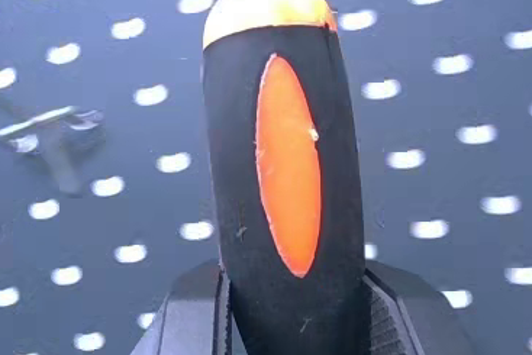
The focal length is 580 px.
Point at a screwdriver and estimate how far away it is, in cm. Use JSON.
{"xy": [276, 84], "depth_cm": 8.3}
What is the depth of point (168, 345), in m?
0.071
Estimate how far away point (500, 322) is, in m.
0.161
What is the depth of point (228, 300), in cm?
8.4
